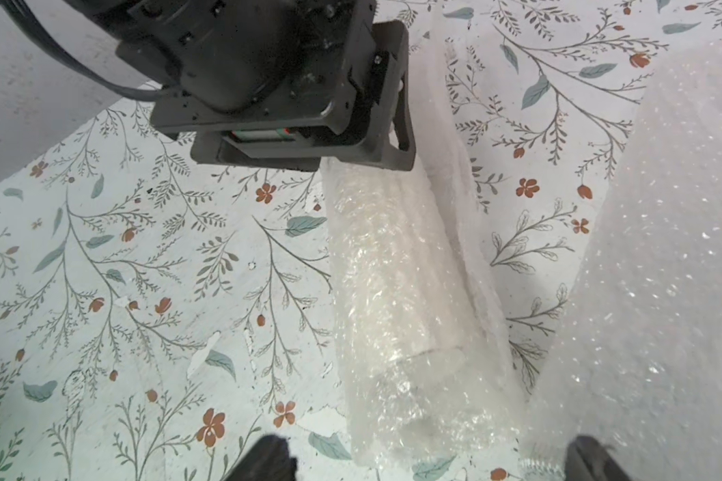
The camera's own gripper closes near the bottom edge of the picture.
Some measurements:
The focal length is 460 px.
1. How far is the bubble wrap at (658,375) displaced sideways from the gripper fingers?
Right 88 millimetres.
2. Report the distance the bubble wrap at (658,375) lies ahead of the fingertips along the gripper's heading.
~69 millimetres.
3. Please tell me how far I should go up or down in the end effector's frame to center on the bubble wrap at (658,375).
Down 46 millimetres.
